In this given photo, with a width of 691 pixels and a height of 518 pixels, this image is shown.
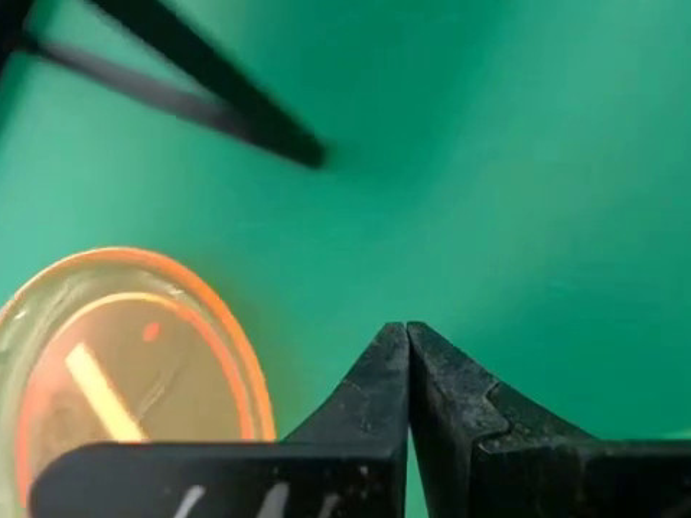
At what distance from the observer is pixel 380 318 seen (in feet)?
0.549

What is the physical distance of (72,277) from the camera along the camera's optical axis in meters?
0.225

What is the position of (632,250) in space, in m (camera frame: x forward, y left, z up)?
(0.140, -0.089, 0.003)

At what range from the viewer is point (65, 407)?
214 millimetres

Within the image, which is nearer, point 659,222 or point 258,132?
point 659,222

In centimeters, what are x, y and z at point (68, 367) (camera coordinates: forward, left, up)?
(21.7, 12.7, -5.0)

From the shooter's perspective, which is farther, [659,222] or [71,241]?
[71,241]

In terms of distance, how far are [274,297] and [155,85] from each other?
0.394 feet

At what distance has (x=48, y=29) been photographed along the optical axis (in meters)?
0.258

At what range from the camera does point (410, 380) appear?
0.079 meters

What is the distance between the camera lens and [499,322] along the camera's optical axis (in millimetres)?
152

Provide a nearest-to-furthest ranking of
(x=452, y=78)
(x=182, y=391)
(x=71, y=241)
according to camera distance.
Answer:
(x=452, y=78)
(x=182, y=391)
(x=71, y=241)

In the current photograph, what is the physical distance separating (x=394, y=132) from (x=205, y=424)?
0.135 metres

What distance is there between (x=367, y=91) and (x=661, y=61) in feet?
0.326

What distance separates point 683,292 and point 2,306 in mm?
293

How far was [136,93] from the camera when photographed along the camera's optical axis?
0.740 feet

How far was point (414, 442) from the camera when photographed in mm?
90

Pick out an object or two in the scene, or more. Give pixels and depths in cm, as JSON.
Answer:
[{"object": "amber plate", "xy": [116, 383], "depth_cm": 20.6}]
